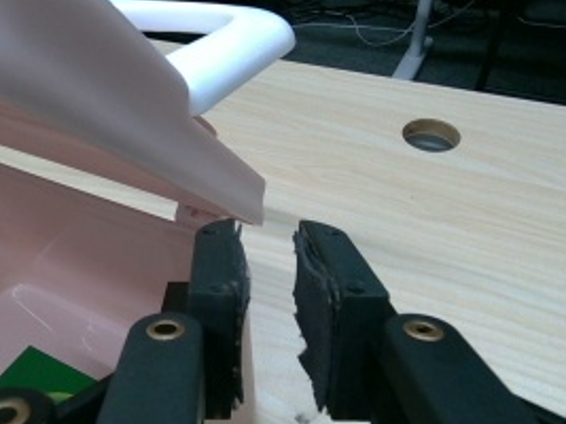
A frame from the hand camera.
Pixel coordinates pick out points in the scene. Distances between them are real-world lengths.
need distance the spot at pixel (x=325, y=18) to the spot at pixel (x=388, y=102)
It comes to 67.4 inches.

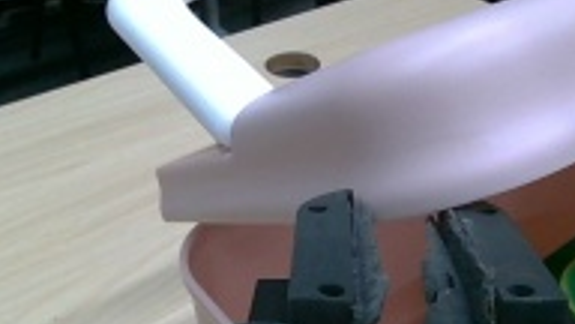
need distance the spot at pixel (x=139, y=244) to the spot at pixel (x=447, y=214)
It comes to 13.2 inches.

